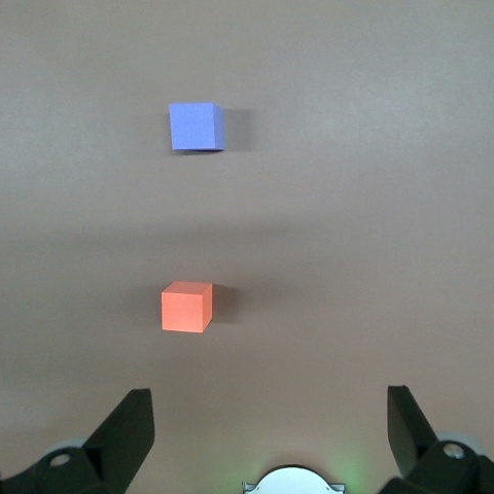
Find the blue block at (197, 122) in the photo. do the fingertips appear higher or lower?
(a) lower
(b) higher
a
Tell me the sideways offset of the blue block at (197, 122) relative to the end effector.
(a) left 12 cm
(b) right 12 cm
a
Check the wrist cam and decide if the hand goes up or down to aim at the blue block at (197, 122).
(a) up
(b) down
a
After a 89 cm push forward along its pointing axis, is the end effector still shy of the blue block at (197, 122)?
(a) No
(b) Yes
a
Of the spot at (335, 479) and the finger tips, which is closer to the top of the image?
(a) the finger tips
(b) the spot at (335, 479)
a
